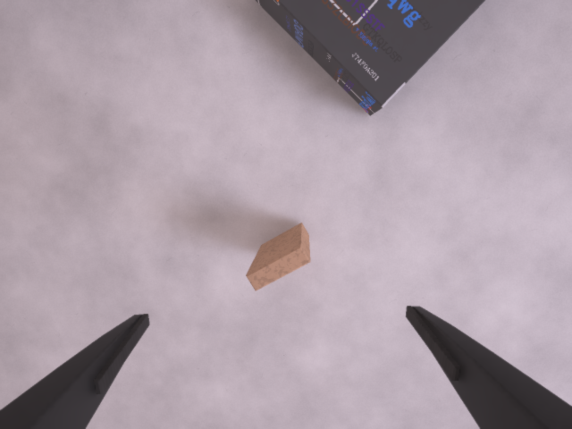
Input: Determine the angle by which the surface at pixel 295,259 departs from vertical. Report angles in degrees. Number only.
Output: 90
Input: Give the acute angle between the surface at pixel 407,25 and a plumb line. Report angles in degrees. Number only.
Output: 90
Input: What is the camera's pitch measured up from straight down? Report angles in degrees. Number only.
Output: 11
